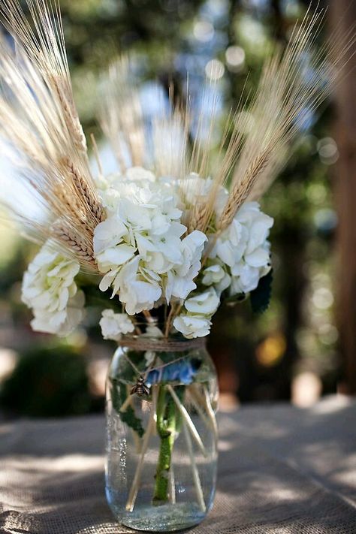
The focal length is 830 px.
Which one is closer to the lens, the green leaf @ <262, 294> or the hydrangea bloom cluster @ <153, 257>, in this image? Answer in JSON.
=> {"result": "hydrangea bloom cluster"}
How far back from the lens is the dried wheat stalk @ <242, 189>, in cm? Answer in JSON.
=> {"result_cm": 67.5}
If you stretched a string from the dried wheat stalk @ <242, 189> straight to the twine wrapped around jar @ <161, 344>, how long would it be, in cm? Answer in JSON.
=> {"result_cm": 15.2}
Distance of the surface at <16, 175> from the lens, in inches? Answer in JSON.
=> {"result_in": 26.7}
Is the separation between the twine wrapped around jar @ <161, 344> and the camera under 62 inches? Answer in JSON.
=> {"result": true}
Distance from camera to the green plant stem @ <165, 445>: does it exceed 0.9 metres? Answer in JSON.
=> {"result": false}
